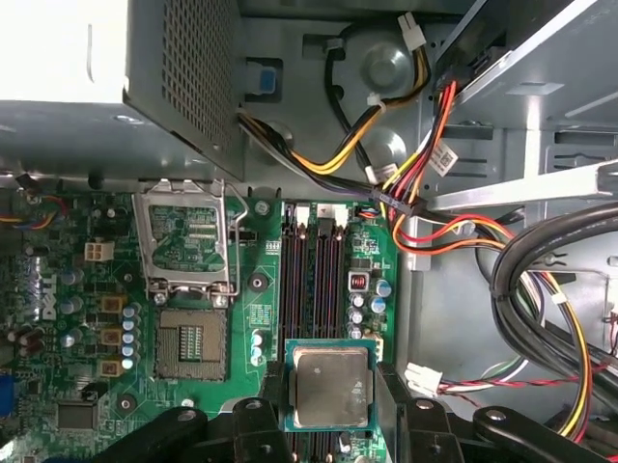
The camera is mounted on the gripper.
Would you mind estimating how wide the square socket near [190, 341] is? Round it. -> 4 centimeters.
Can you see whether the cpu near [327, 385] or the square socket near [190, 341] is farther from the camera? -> The square socket.
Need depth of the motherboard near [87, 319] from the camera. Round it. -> 22 centimeters.
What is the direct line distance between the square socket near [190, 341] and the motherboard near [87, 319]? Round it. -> 6 centimeters.
